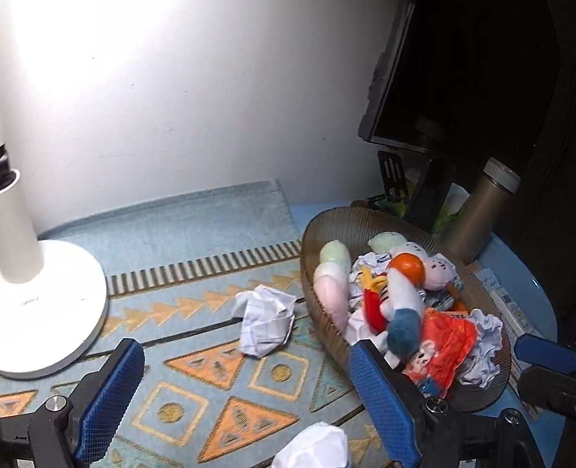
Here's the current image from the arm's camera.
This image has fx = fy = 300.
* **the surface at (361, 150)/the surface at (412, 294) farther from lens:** surface at (361, 150)
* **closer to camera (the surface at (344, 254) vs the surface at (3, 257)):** surface at (3, 257)
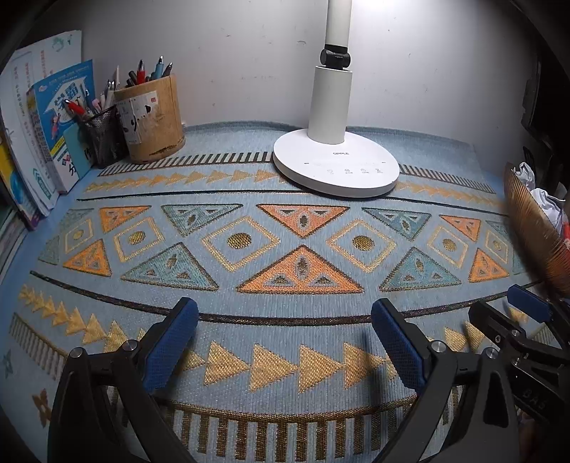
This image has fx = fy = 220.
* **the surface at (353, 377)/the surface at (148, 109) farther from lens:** surface at (148, 109)
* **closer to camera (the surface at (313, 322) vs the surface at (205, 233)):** surface at (313, 322)
